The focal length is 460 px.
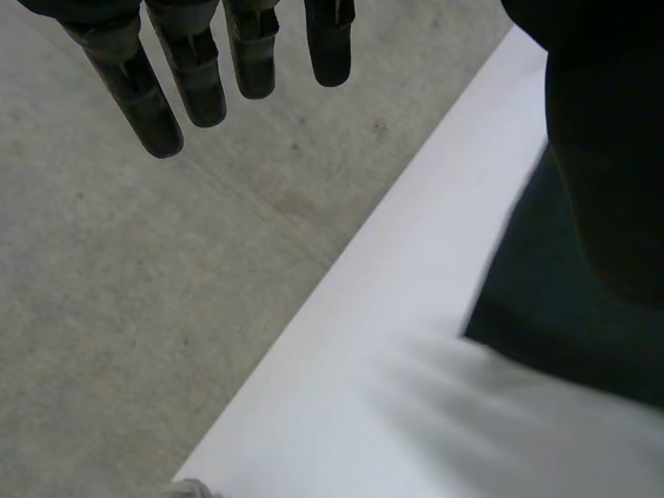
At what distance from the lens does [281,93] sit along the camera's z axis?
2.187 feet

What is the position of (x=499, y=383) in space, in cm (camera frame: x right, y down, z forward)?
(9.7, 7.7, 26.1)

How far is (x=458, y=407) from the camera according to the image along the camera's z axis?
0.273 metres

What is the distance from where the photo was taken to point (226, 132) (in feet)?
2.110

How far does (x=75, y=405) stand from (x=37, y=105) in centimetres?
37.5

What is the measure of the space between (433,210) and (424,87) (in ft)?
1.044

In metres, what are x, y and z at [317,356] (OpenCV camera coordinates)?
(-0.016, 0.116, 0.498)

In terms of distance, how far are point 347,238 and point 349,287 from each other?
0.149 metres

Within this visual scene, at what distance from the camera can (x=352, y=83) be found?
2.298 ft

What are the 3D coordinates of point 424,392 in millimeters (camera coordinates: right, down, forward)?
(62, 97, 307)

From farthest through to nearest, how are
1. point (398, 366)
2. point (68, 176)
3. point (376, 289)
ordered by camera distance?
point (68, 176), point (376, 289), point (398, 366)

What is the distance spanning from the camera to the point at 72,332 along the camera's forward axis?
1.920 ft

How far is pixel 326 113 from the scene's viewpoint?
689 mm

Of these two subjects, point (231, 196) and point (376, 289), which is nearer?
point (376, 289)

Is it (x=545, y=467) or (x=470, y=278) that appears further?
(x=470, y=278)

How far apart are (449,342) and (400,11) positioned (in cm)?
59.5

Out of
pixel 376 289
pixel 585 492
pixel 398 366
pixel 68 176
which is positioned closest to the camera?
pixel 585 492

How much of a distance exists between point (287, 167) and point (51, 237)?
31.6cm

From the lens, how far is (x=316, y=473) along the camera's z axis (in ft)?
1.132

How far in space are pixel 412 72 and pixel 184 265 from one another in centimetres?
45.7

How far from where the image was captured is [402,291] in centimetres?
43.7

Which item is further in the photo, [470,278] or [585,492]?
[470,278]

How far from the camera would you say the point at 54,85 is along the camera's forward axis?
57.7 centimetres
